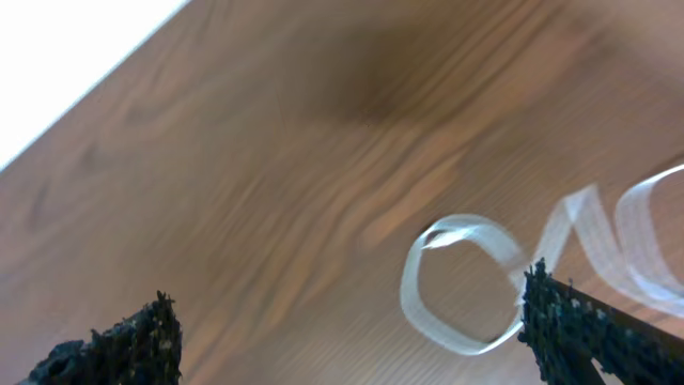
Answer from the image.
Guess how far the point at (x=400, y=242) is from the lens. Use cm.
~29.0 cm
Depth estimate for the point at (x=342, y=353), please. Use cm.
~28.5 cm
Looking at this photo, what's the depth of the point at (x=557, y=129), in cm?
~27.8 cm
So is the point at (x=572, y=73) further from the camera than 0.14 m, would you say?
yes
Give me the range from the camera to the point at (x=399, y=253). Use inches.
~11.4 in
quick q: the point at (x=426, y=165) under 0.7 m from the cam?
yes
